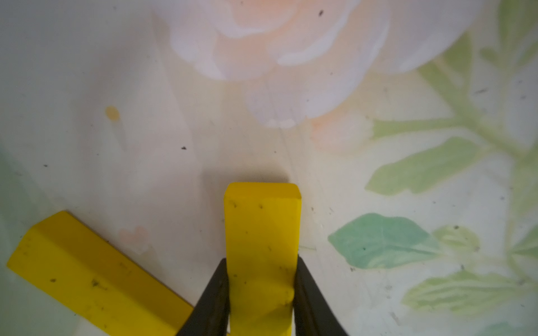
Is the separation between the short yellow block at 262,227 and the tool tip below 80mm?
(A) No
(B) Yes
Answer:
B
